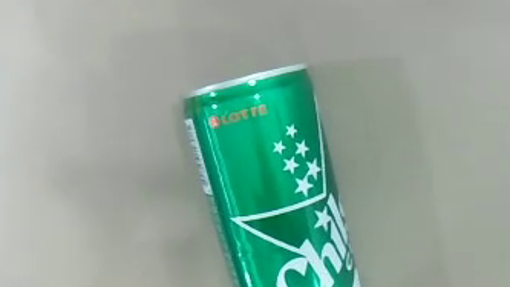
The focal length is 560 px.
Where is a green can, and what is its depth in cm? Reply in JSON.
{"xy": [255, 129], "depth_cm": 19.6}
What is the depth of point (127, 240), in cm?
26.2
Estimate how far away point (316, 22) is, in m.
0.22
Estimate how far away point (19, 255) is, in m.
0.27
